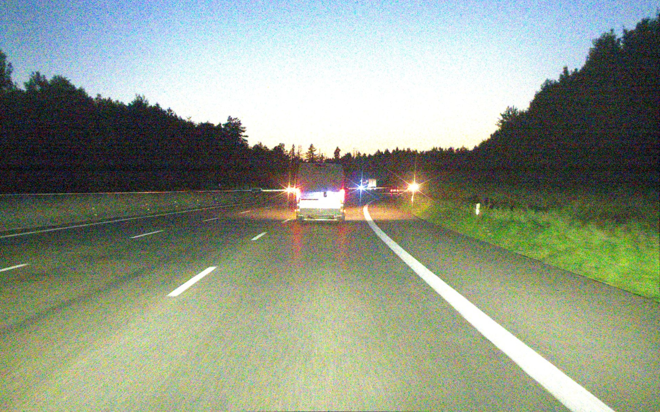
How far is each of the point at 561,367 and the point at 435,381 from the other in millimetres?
1379

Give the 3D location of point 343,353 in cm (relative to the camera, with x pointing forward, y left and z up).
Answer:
(1073, -14, -138)

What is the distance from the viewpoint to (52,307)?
14.5m

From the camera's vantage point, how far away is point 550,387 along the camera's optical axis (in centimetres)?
914

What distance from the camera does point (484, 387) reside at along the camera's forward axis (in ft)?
29.6

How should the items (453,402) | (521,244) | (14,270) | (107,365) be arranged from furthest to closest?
(521,244), (14,270), (107,365), (453,402)

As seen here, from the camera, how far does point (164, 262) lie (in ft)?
76.2

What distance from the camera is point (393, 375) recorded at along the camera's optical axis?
31.4 ft

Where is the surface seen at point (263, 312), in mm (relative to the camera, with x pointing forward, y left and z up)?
(14233, 774, -1334)

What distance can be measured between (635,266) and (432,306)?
581 cm

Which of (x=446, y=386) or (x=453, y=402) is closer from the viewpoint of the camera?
(x=453, y=402)

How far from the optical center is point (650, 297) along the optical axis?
55.4 feet

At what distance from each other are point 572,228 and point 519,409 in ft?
63.8

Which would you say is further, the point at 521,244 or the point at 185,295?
the point at 521,244

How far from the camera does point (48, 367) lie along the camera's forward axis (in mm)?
9779

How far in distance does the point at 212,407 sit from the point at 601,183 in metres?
34.8

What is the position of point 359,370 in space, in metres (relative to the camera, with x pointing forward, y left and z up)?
(9.88, -0.26, -1.41)

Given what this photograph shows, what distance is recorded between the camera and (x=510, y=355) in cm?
1084

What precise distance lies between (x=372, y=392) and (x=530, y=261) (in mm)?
16477

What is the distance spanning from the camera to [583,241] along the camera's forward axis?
2559 centimetres

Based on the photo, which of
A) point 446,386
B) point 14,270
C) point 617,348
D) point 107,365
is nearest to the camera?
point 446,386

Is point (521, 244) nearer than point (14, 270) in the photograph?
No

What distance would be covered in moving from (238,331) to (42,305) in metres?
3.51
